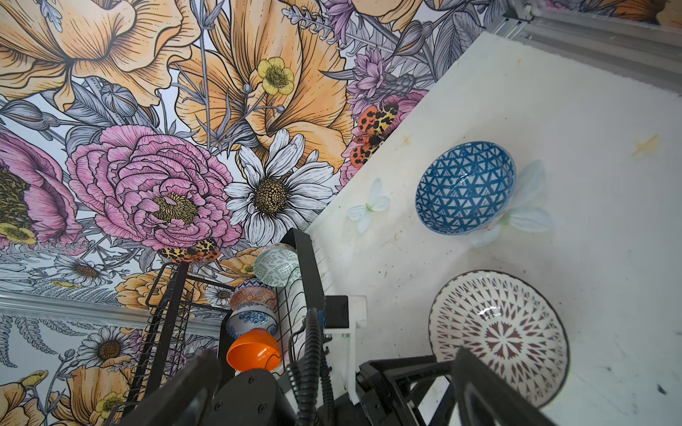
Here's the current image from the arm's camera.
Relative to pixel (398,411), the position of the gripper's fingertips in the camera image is higher.
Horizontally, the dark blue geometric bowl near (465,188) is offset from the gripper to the right.
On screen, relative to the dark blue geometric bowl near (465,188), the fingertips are lower.
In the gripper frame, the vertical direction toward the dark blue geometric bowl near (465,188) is down.
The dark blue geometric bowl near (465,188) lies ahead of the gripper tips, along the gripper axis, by 262 mm.
